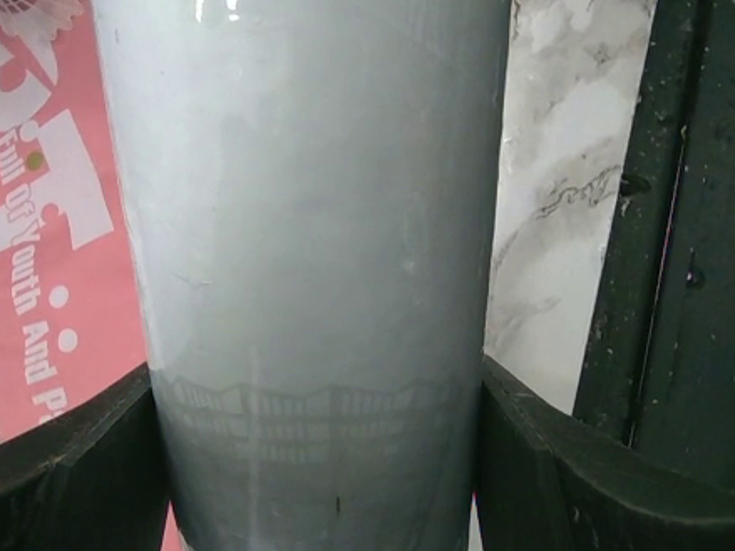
> distance camera point (611, 159)
1) 428 millimetres
2) 296 millimetres
3) 205 millimetres
2
> How far does the camera sit from point (280, 449)?
1) 51 millimetres
2) 98 millimetres
2
> Assess if point (389, 283) is at a larger distance from the camera than point (665, 503).
1) No
2) Yes
2
> As seen in the photo, which lies farther from the camera: point (360, 94) or point (62, 230)?
1) point (62, 230)
2) point (360, 94)
1
